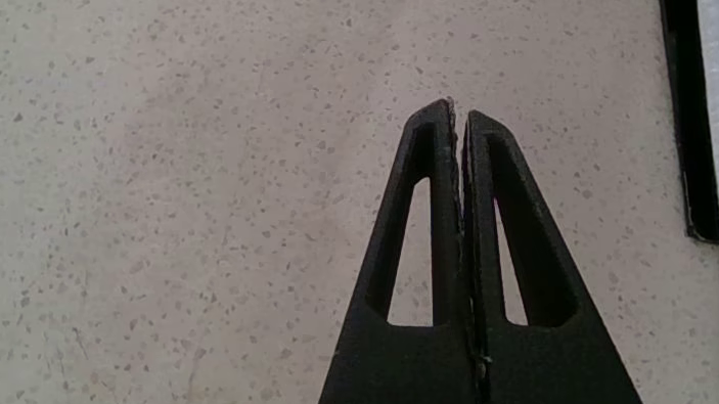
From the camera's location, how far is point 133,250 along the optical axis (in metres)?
0.315

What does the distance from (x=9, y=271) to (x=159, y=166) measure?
0.265 feet

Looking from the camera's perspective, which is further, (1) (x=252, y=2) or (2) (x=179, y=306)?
(1) (x=252, y=2)

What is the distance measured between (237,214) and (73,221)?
7.8 cm

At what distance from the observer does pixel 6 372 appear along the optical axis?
0.964 ft

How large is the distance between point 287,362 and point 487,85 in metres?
0.175

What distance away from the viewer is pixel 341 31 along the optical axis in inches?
14.49

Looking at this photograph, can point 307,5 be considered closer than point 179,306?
No

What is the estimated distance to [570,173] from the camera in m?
0.330

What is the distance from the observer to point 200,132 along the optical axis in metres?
0.340

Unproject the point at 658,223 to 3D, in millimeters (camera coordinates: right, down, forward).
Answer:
(145, 10, 319)

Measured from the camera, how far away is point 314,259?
31.2cm

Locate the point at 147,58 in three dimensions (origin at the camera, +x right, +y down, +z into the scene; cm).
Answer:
(-11.4, -7.8, 36.0)

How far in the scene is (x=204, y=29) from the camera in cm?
36.8

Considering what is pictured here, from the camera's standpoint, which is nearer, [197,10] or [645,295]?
[645,295]

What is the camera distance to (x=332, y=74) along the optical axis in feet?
1.166

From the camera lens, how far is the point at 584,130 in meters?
0.340

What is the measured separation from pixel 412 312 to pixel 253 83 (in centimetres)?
14.7

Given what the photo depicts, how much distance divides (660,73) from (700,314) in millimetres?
135

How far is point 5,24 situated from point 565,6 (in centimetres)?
31.7

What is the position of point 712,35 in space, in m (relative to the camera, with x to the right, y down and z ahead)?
(0.198, -0.093, 0.359)
